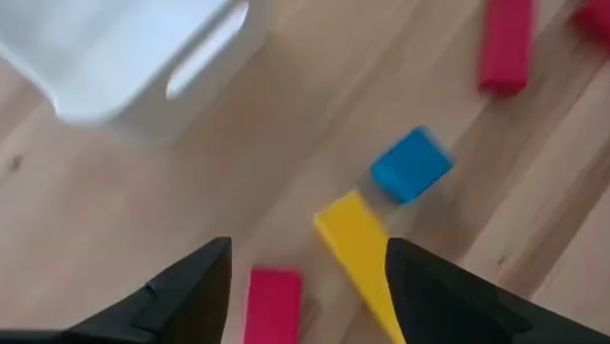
true distance point 296,79 to point 87,202 - 15.2 centimeters
true distance point 426,113 to point 119,66 - 20.1 centimeters
true distance point 479,224 to point 20,23 - 32.4 centimeters
point 426,113 z distance from camera - 25.1 centimeters
point 479,224 farther than point 546,321 by - 17.2 centimeters
point 20,23 distance to camera - 24.9 centimeters
point 296,79 depth estimate - 25.2 centimeters
point 119,66 camera range - 24.7 centimeters
